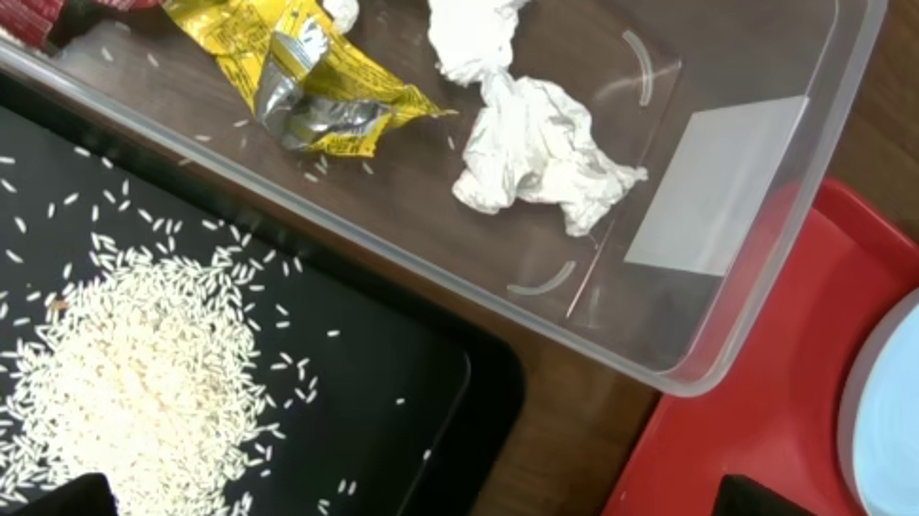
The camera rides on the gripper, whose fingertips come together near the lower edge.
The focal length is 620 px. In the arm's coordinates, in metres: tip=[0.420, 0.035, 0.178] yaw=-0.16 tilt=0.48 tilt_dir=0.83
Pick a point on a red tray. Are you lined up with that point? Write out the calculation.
Red tray: pixel (751, 430)
Spot straight below the gripper: (299, 341)
Gap right in the picture ≈ 0.257 m
Gap up in the picture ≈ -0.060 m
Picture right, in the arm's axes = (cos(yaw), sin(yaw)) = (cos(-0.16), sin(-0.16)) = (0.987, -0.159)
Picture up, in the arm's axes = (-sin(yaw), cos(yaw)) = (0.159, 0.987)
Move = gap right × picture right + gap up × picture up = 0.257 × (0.987, -0.159) + (-0.060) × (0.159, 0.987) = (0.244, -0.100) m
Target = tip + move = (0.420, 0.035) + (0.244, -0.100) = (0.664, -0.065) m
Distance to move = √(0.244² + (-0.100)²) = 0.264 m
Lined up (within 0.02 m)? 0.264 ≥ 0.02, so no
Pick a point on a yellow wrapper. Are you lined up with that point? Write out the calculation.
Yellow wrapper: pixel (328, 99)
Spot straight below the gripper: (299, 341)
Gap right in the picture ≈ 0.009 m
Gap up in the picture ≈ 0.102 m
Picture right, in the arm's axes = (cos(yaw), sin(yaw)) = (cos(-0.16), sin(-0.16)) = (0.987, -0.159)
Picture up, in the arm's axes = (-sin(yaw), cos(yaw)) = (0.159, 0.987)
Move = gap right × picture right + gap up × picture up = 0.009 × (0.987, -0.159) + 0.102 × (0.159, 0.987) = (0.025, 0.099) m
Target = tip + move = (0.420, 0.035) + (0.025, 0.099) = (0.445, 0.134) m
Distance to move = √(0.025² + 0.099²) = 0.102 m
Lined up (within 0.02 m)? 0.102 ≥ 0.02, so no
